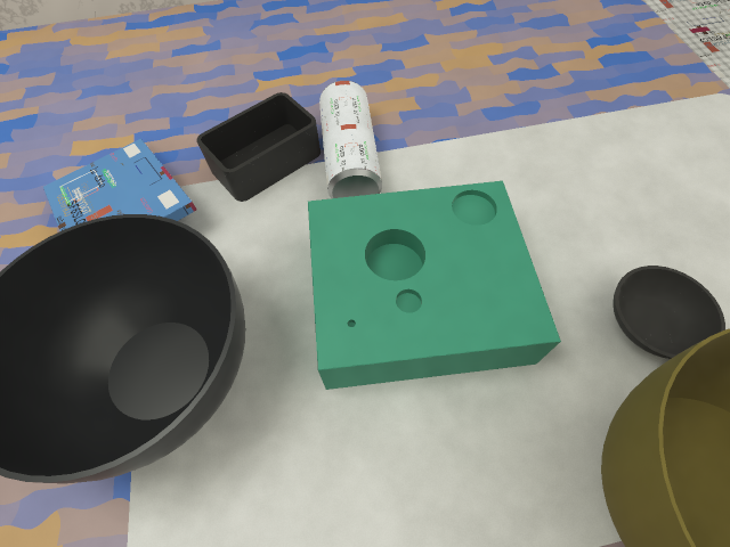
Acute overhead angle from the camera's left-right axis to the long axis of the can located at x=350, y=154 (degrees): 83
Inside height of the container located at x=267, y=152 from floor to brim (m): 0.039
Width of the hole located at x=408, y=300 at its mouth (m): 0.020
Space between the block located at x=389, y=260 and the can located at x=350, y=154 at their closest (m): 0.028
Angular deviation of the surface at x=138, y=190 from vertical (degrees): 78
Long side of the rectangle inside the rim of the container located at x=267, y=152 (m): 0.101
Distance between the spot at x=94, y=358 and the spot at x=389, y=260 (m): 0.255
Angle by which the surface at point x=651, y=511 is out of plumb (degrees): 2
